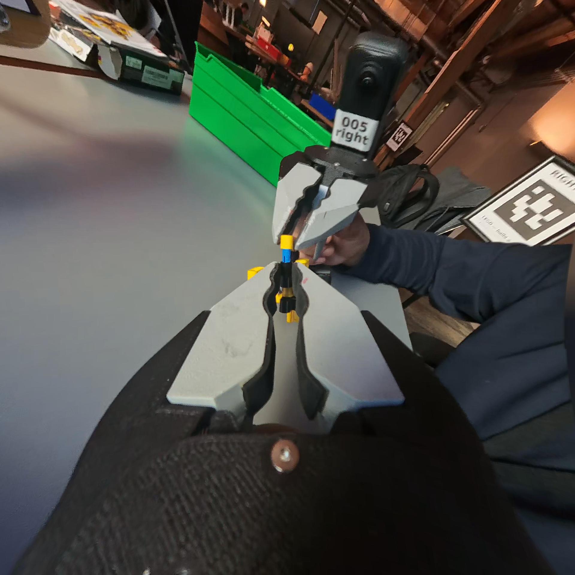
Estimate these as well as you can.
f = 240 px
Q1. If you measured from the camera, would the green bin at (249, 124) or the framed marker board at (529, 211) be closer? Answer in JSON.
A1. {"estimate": "green bin"}

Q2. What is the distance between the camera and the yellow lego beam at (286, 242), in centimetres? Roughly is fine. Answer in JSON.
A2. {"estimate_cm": 14}

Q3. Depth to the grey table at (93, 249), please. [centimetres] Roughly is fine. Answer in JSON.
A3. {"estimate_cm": 18}

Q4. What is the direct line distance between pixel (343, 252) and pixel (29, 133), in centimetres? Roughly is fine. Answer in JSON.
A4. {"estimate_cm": 32}

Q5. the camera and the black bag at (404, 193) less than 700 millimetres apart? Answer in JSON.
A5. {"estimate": false}

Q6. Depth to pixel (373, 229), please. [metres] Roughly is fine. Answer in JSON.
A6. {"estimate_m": 0.34}

